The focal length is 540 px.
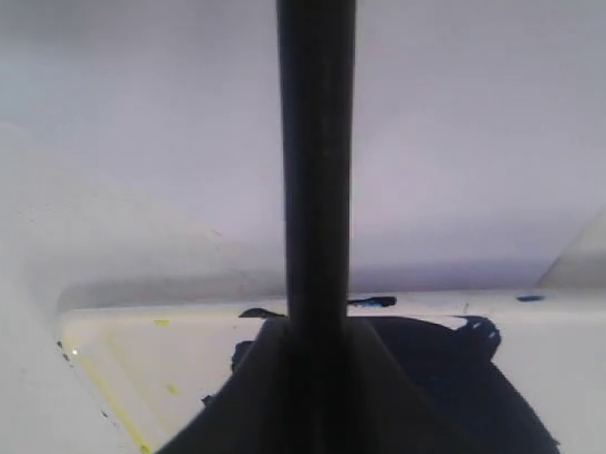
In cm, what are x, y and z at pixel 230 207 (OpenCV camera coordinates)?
(-2.4, -0.7, 18.2)

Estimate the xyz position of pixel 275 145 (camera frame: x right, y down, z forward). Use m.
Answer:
(-0.008, -0.024, 0.161)

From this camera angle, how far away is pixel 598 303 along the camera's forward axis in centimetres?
14.7

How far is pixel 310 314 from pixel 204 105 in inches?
3.57

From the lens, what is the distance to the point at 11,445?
36.9cm

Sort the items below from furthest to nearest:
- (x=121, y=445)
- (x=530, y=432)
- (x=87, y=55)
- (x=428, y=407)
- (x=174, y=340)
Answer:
(x=121, y=445) > (x=174, y=340) > (x=530, y=432) > (x=87, y=55) > (x=428, y=407)

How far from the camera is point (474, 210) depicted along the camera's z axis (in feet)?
0.495

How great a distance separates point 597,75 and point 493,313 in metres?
0.070

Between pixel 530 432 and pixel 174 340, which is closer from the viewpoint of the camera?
pixel 530 432

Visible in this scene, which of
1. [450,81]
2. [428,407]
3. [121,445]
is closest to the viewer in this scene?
[428,407]

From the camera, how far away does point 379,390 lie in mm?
86

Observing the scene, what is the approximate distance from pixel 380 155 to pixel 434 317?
2.35 inches

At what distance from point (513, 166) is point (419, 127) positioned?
1.02 inches

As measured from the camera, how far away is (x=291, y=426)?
0.101m

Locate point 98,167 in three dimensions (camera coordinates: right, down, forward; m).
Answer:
(-0.072, -0.021, 0.193)

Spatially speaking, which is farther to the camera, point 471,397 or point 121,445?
point 121,445

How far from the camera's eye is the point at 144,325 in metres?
0.234

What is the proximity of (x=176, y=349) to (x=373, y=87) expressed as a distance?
15.0cm

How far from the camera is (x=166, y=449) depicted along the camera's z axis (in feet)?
0.239

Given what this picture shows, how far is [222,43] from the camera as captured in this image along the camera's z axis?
5.81 inches

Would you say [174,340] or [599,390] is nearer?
[599,390]

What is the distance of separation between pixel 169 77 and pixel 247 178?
3.8 centimetres

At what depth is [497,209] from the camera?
5.84 inches
